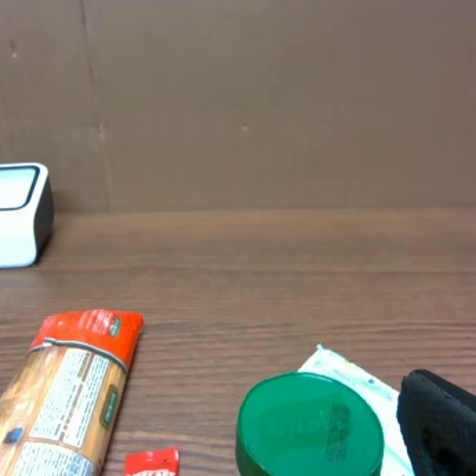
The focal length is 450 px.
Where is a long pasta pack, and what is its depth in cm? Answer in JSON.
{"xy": [44, 436], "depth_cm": 26.1}
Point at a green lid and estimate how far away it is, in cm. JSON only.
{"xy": [308, 425], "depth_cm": 19.7}
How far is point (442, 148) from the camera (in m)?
0.577
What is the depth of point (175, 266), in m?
0.499
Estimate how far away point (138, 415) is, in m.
0.315
